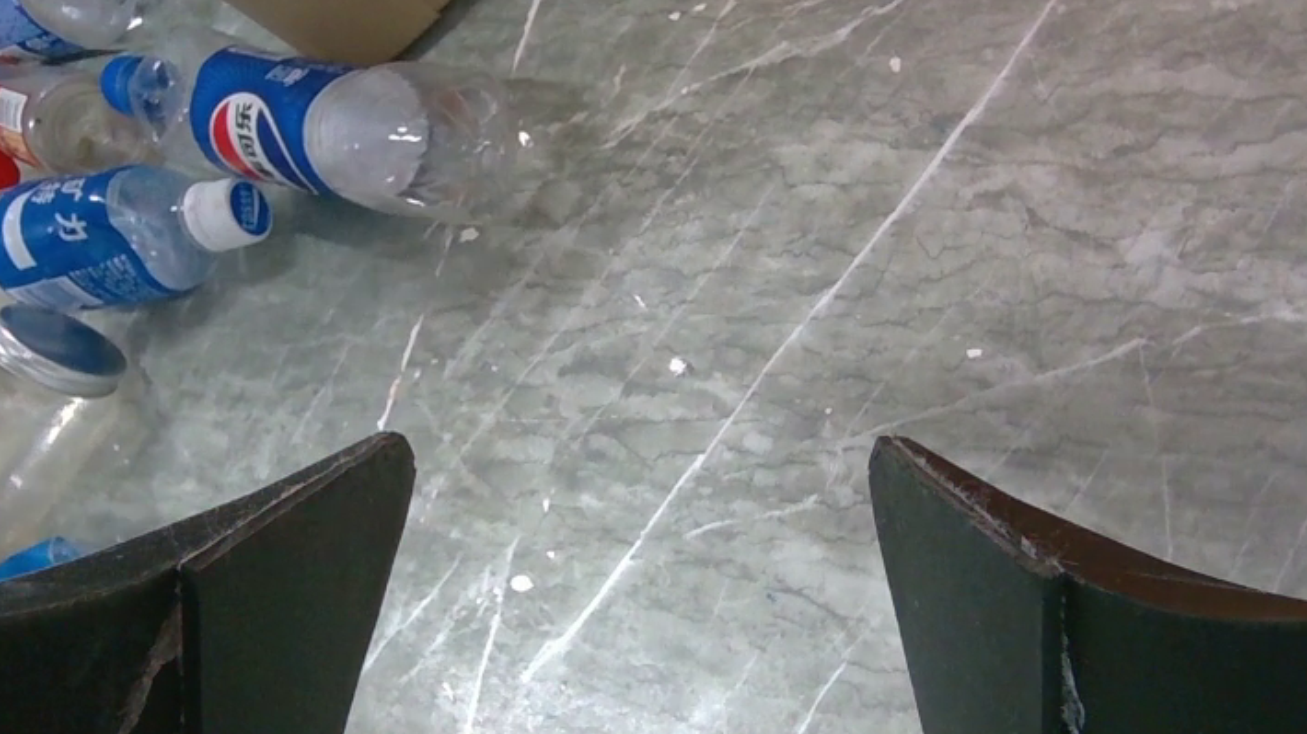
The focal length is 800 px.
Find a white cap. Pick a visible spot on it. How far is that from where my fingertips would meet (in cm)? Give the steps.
Where the fingertips would meet: at (640, 454), depth ≈ 14.9 cm
White cap: at (225, 214), depth ≈ 34.5 cm
Ahead = object depth − fingertip depth = 34.5 − 14.9 = 19.6 cm
Right of the fingertips ≈ -18.8 cm
Down from the fingertips ≈ -7.9 cm
Distance = √(ahead² + right² + down²) = √(19.6² + (-18.8)² + (-7.9)²) = 28.3 cm
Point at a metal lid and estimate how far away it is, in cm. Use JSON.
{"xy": [41, 346], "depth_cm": 33.7}
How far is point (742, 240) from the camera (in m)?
0.285
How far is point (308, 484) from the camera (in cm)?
11.2
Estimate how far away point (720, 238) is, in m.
0.289
